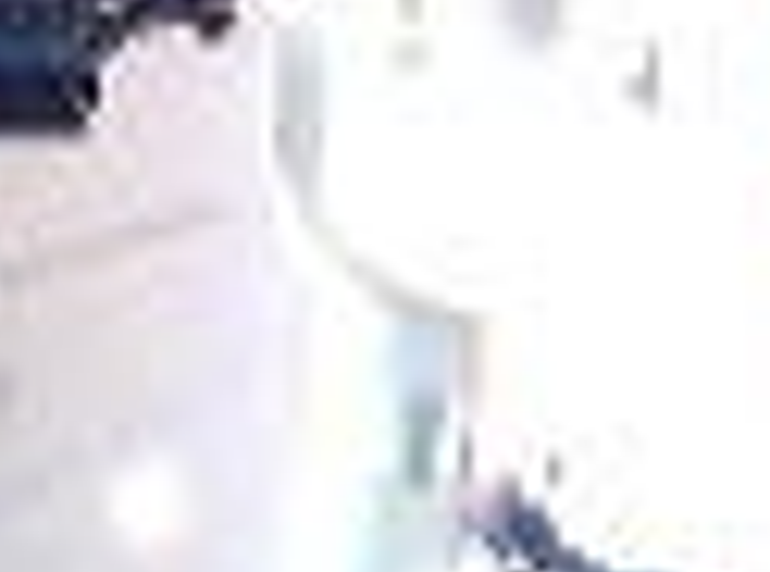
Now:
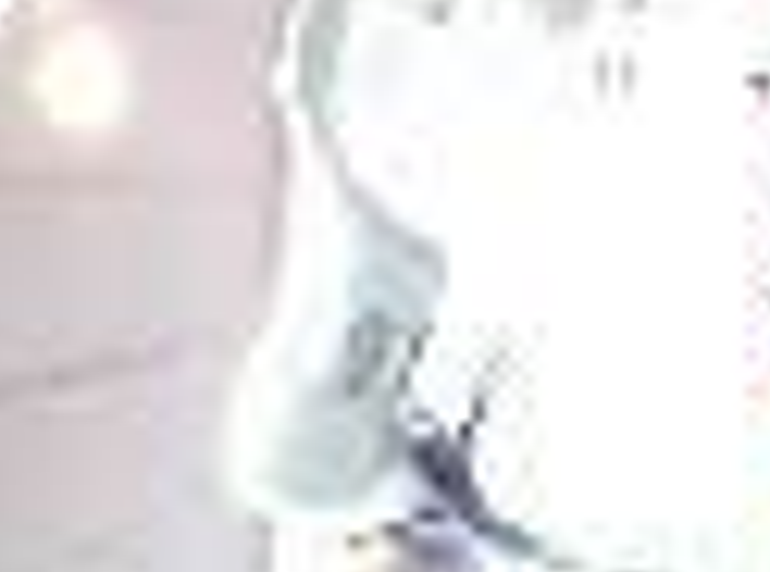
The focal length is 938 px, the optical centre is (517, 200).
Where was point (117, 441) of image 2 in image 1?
[176, 309]
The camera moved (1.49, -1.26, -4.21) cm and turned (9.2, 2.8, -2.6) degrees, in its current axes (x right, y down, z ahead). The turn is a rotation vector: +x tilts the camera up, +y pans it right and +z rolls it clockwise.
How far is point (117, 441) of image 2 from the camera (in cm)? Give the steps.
Same point in image 1: (176, 309)
Lens distortion: too large to triangulate
Depth ≈ 244.9 cm
